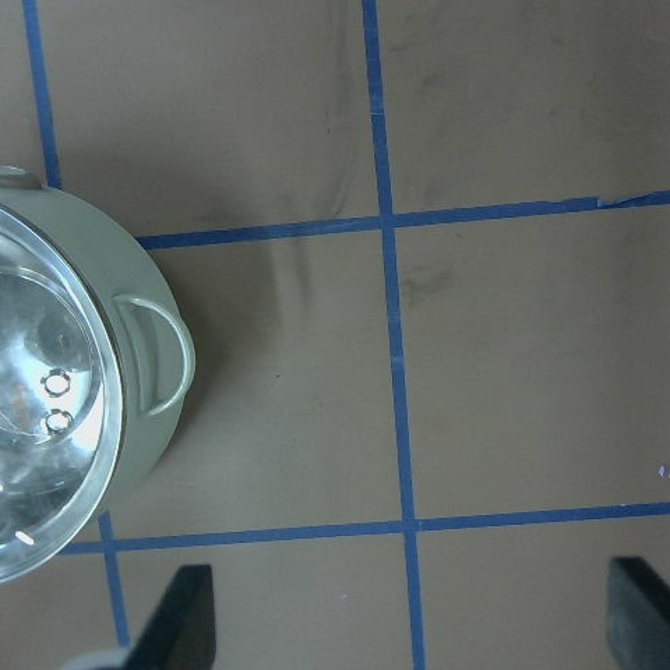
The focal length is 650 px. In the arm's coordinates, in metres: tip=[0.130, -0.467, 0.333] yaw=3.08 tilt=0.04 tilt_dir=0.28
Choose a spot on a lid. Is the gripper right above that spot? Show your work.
Lid: at (14, 384)
Spot straight below the gripper: (392, 364)
Gap right in the picture ≈ -0.259 m
Gap up in the picture ≈ -0.002 m
Picture right, in the arm's axes = (cos(yaw), sin(yaw)) = (cos(3.08), sin(3.08)) = (-0.998, 0.062)
Picture up, in the arm's axes = (-sin(yaw), cos(yaw)) = (-0.062, -0.998)
Move = gap right · picture right + gap up · picture up = -0.259 · (-0.998, 0.062) + (-0.002) · (-0.062, -0.998) = (0.259, -0.014) m
Goal = tip + move = (0.130, -0.467) + (0.259, -0.014) = (0.389, -0.481) m
Distance to move = √(0.259² + (-0.014)²) = 0.259 m
Lined up (within 0.02 m)? 0.259 ≥ 0.02, so no
